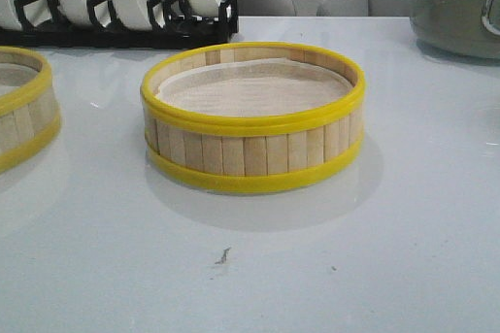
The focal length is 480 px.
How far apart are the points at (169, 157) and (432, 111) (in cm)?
31.1
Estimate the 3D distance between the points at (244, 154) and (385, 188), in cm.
12.8
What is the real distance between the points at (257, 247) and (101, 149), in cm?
21.9
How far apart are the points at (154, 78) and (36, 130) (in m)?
0.123
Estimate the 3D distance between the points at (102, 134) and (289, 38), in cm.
42.7
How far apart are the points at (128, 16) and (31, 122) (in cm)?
32.8
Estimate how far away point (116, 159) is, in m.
0.461
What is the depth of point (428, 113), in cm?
55.3
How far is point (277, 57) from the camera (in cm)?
57.6
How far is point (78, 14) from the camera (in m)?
0.764
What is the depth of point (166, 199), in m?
0.401
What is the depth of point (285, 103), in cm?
50.3
